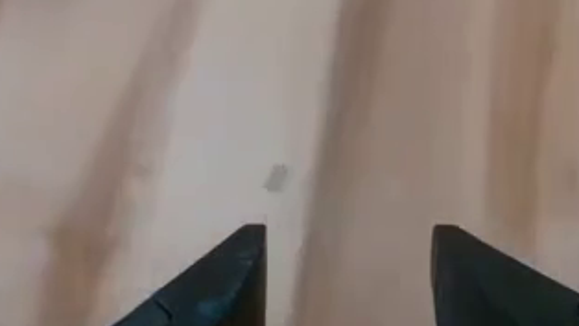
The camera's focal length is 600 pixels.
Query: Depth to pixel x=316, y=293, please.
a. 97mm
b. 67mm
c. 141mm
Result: c
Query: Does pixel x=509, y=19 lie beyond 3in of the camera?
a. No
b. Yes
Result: b
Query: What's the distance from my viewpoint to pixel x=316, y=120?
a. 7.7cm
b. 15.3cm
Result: b
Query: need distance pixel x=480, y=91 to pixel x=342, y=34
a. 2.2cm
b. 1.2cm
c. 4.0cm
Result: c
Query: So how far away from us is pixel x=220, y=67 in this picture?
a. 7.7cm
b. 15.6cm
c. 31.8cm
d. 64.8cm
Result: b
